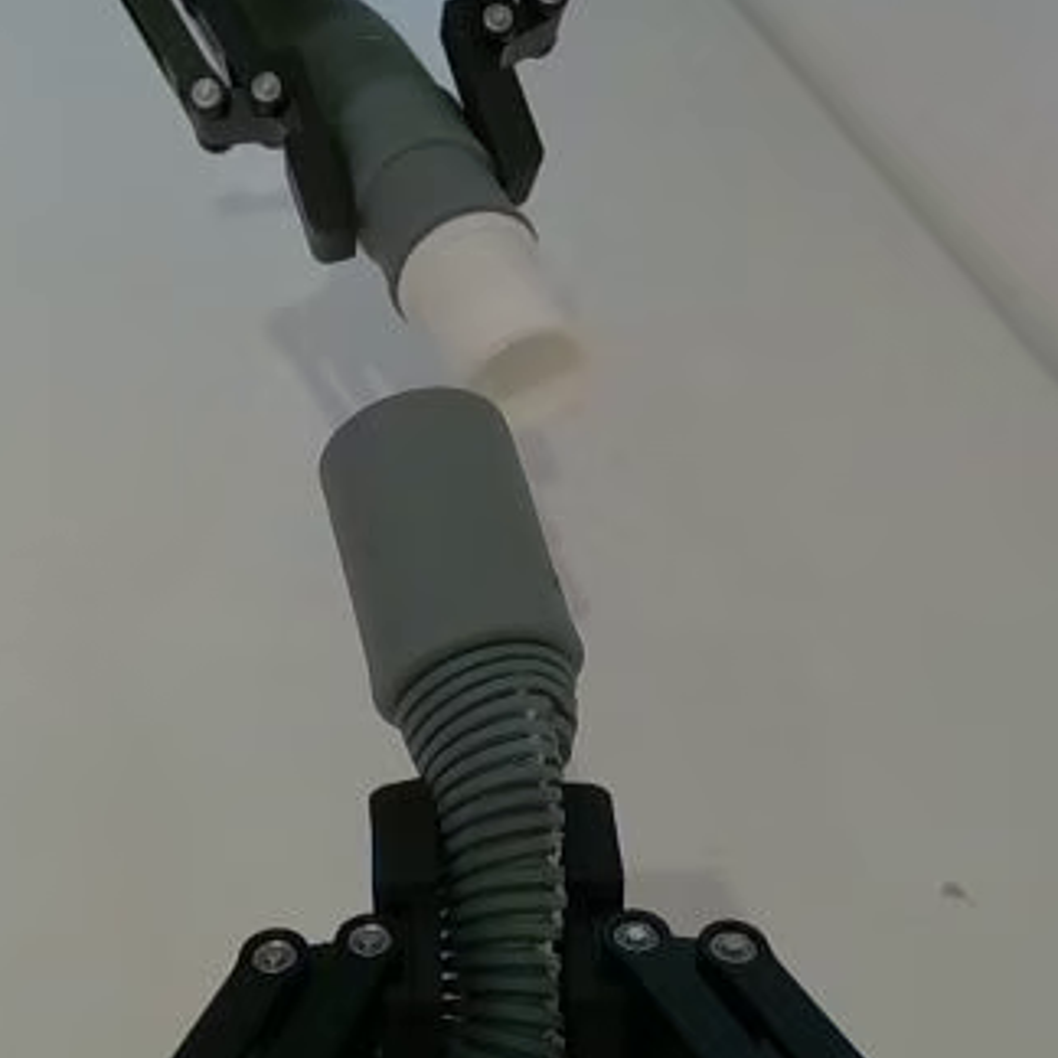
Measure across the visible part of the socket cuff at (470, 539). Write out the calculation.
Real size ~ 2.7 cm
Endpoints: (347, 576), (538, 519)
Size in pixels = sqrt((538 - 347)**2 + (576 - 519)**2) = 199 px
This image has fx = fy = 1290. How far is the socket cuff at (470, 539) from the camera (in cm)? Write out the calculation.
Distance = focal length * real size / size in pixels = 1290 * 2.7 / 199 = 17.5 cm
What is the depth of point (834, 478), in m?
0.442
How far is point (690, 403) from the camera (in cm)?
46.0
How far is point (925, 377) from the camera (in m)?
0.481
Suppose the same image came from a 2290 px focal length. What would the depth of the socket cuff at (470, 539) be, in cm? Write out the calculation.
Distance = focal length * real size / size in pixels = 2290 * 2.7 / 199 = 31.1 cm
